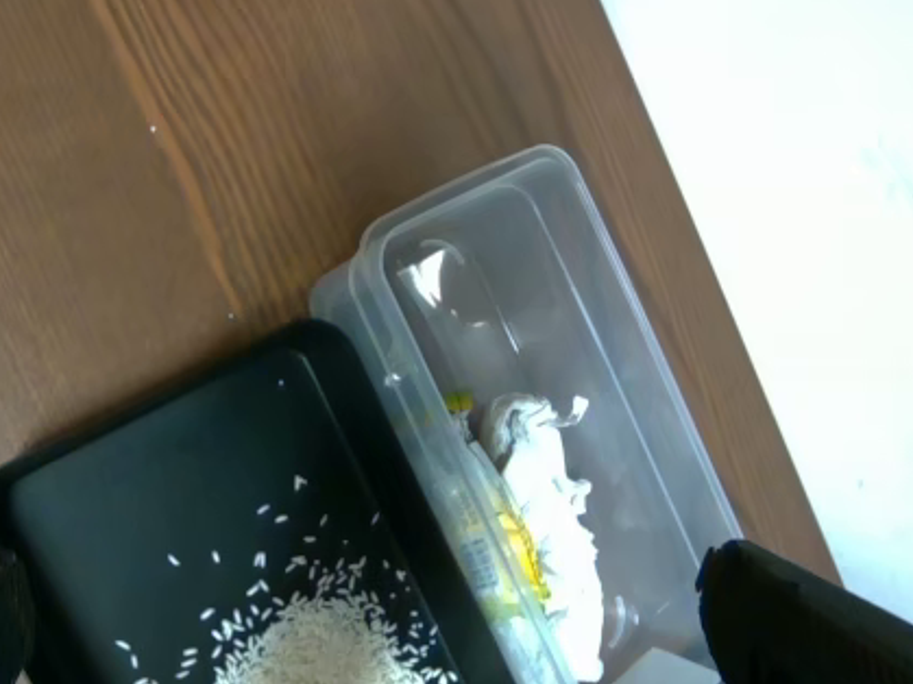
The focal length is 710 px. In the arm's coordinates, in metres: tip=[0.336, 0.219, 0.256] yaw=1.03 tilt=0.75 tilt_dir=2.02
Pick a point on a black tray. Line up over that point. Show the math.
Black tray: pixel (149, 491)
Going straight down, the gripper lands at: (98, 481)
Offset right in the picture ≈ 0.023 m
Offset up in the picture ≈ -0.005 m
Picture right, in the arm's axes = (cos(yaw), sin(yaw)) = (cos(1.03), sin(1.03)) = (0.515, 0.857)
Picture up, in the arm's axes = (-sin(yaw), cos(yaw)) = (-0.857, 0.515)
Move = offset right · picture right + offset up · picture up = 0.023 · (0.515, 0.857) + (-0.005) · (-0.857, 0.515) = (0.016, 0.017) m
New position = tip + move = (0.336, 0.219) + (0.016, 0.017) = (0.352, 0.236) m
Distance to move = √(0.016² + 0.017²) = 0.023 m
Lined up before moving (within 0.02 m)? 0.023 ≥ 0.02, so no
